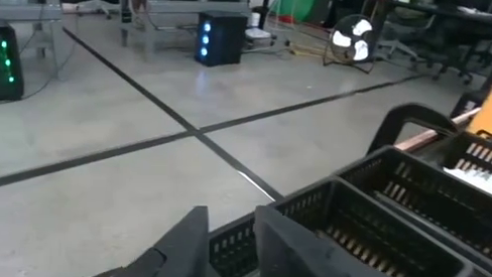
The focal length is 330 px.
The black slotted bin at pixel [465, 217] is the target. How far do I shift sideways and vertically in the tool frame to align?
23.5 cm right / 9.3 cm down

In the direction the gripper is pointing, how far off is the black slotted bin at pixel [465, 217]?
around 17.3 cm

